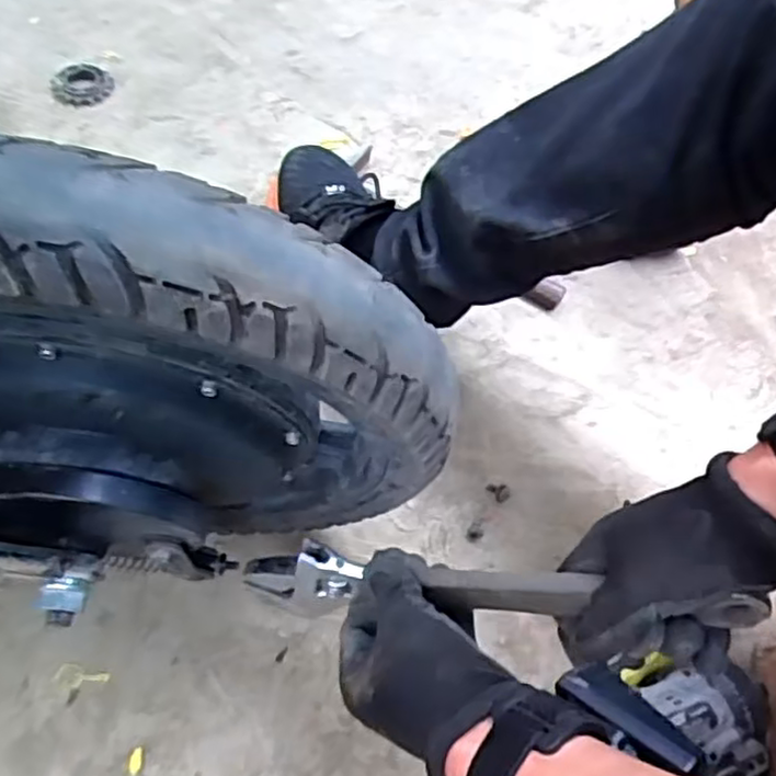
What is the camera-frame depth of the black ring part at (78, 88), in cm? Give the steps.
Edge pixels: (49, 86), (114, 86)
True size across the view ≈ 7.5 cm
Size in the image = 114 - 49 = 65 px
Focal length ≈ 750 px
Depth = focal length × true size / size in the image = 750 × 7.5 / 65 = 86.5 cm
